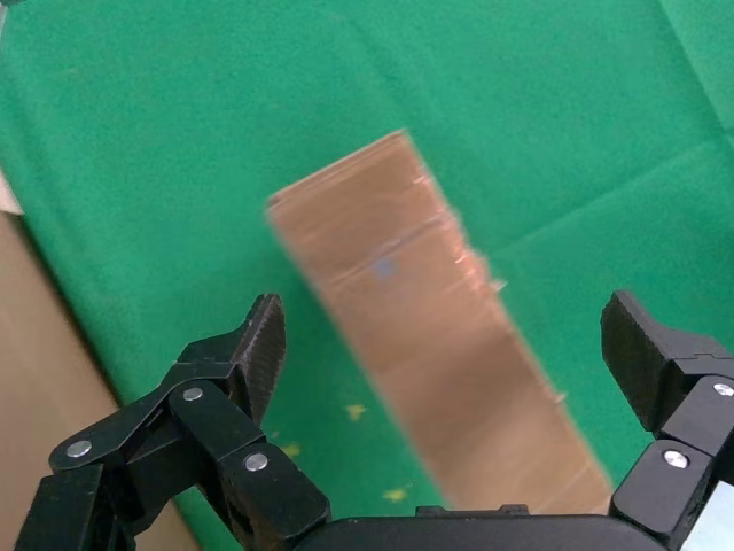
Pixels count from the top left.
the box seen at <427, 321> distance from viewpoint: 165 mm
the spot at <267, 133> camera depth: 403 mm
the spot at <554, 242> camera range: 427 mm
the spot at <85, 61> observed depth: 391 mm
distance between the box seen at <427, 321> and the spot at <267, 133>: 286 mm
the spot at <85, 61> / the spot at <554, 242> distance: 398 mm
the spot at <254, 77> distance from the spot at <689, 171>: 394 mm
